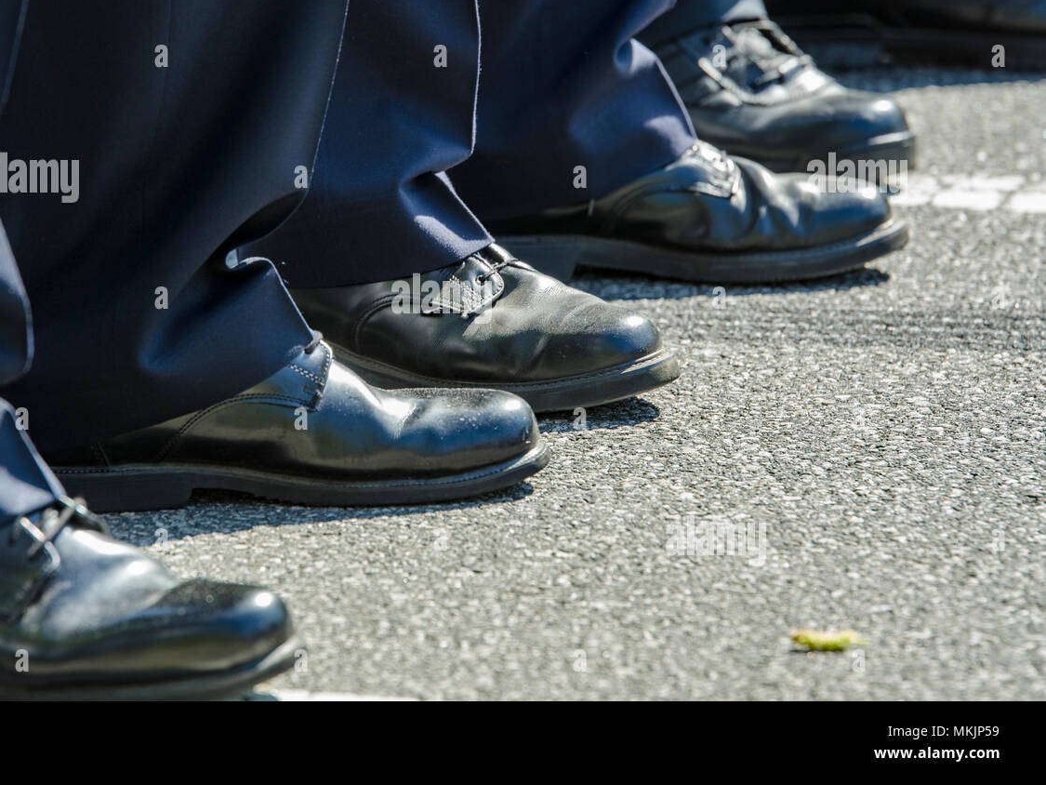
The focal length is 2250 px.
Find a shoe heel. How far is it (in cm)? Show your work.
Position in the image: (127, 489)
Endpoints: (59, 481), (192, 493)
Size in pixels = √((192 − 59)² + (493 − 481)²) = 134 px
Physical size ≈ 7.9 cm
Depth = focal length × physical size ÷ size in pixels = 2250 × 7.9 ÷ 134 = 132.6 cm
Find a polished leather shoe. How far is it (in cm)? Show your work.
Position in the image: (315, 446)
Endpoints: (50, 461), (536, 429)
Size in pixels = √((536 − 50)² + (461 − 429)²) = 487 px
Physical size ≈ 28.9 cm
Depth = focal length × physical size ÷ size in pixels = 2250 × 28.9 ÷ 487 = 133.5 cm
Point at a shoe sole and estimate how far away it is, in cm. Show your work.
Position in the image: (284, 485)
Endpoints: (66, 489), (545, 464)
Size in pixels = √((545 − 66)² + (489 − 464)²) = 480 px
Physical size ≈ 28.5 cm
Depth = focal length × physical size ÷ size in pixels = 2250 × 28.5 ÷ 480 = 133.6 cm
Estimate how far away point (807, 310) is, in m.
1.71
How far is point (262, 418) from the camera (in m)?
1.32
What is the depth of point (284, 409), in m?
1.33
